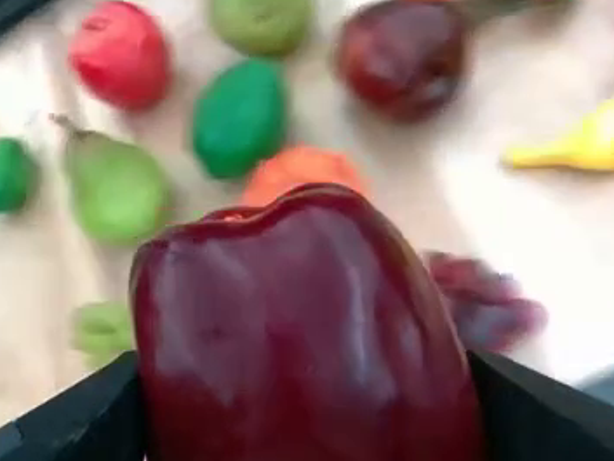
is the dark red fruit located at [400, 46] on the right or left of the robot hand in this shot?
right
would the dark red fruit located at [400, 46] travel farther from the camera or closer to it on its way to the darker red fruit located at [315, 447]?
closer
As the frame is displayed, does the dark red fruit located at [400, 46] sit down or up from the darker red fruit located at [315, 447]?
up
